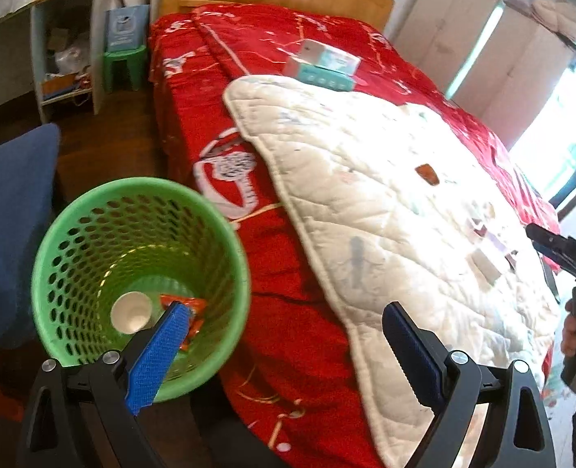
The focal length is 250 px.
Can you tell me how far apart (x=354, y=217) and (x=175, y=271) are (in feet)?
1.188

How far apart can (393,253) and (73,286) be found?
40.4 centimetres

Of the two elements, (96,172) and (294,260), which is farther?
(96,172)

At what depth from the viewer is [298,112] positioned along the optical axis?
355 mm

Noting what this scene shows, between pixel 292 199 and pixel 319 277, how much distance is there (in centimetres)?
9.4

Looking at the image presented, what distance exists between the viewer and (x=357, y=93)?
20.64 inches

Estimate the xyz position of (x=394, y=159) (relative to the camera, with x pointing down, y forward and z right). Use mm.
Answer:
(-116, 359, 166)

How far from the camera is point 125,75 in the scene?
106.7cm

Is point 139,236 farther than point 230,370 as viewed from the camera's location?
Yes

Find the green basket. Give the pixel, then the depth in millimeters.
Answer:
(79, 231), 250 millimeters

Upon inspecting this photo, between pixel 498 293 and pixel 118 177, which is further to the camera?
pixel 118 177

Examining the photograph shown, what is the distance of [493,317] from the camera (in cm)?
22.1

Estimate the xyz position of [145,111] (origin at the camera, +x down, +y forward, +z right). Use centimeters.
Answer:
(-64.7, 106.6, -74.8)

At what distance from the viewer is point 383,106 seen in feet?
1.754

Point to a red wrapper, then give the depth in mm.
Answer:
(199, 304), 407 mm

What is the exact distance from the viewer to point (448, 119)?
0.944 meters

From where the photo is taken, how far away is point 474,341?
0.197 metres

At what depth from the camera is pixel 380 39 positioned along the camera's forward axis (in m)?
1.290

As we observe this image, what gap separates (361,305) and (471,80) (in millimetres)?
2268
